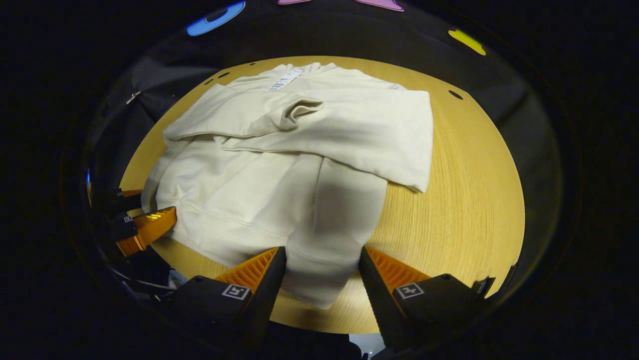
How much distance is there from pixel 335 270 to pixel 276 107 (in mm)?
222

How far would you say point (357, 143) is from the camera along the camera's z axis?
0.166 m

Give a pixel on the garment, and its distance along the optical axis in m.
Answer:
(259, 185), 0.157 m

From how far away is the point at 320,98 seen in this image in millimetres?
223

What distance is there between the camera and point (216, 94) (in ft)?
0.888

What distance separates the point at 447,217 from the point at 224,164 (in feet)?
0.933

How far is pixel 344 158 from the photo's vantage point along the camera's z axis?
0.520ft

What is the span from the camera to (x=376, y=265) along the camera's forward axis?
99 mm

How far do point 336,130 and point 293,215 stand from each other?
11.8cm

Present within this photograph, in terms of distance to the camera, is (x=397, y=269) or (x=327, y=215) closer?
(x=397, y=269)

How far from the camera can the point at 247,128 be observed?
0.181m

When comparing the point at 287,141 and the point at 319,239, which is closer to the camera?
the point at 319,239

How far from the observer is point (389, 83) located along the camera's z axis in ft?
0.853

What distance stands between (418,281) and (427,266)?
0.080 metres

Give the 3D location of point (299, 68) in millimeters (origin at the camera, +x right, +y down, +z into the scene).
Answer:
(-56, -346, 319)

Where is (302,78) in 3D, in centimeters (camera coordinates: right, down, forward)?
(-4.1, -27.4, 29.1)

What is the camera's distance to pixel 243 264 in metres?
0.097

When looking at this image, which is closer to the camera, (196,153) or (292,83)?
(196,153)
